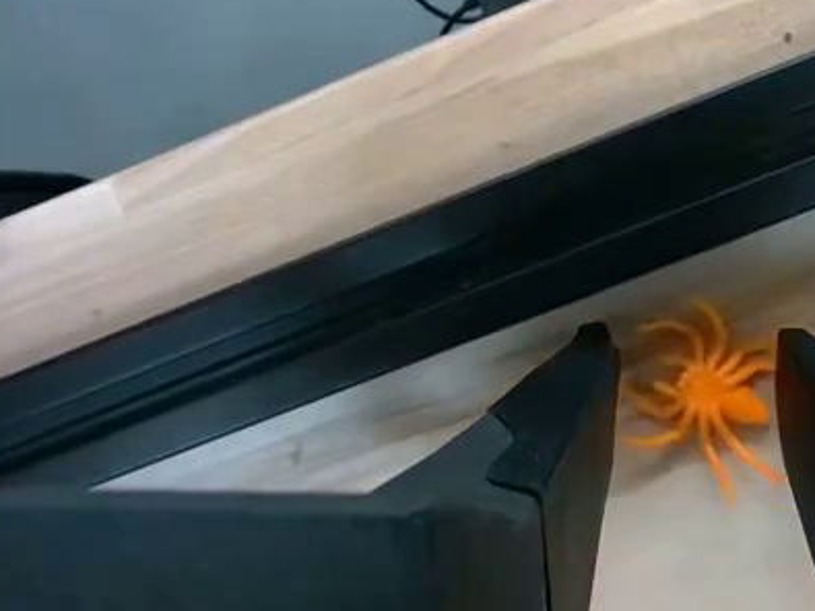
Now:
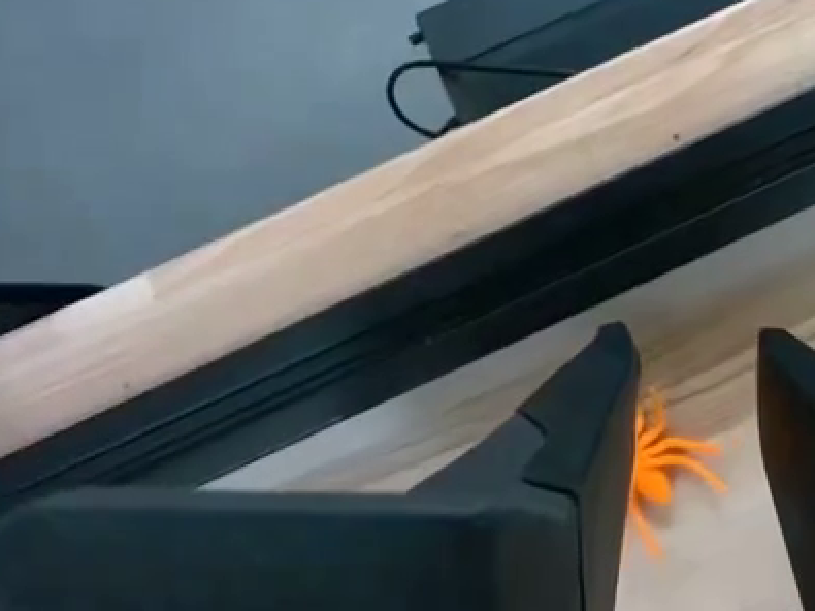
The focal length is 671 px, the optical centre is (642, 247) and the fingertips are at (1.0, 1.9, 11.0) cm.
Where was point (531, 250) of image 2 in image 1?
[577, 187]
